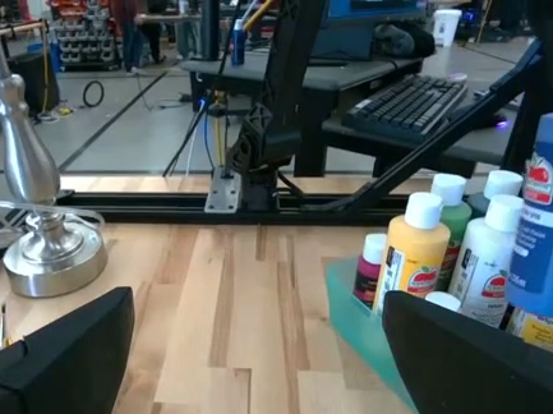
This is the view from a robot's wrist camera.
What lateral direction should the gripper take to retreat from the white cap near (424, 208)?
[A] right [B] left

[B] left

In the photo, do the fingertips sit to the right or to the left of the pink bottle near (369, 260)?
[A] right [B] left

[B] left

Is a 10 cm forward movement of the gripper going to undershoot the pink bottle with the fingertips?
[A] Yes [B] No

[A] Yes

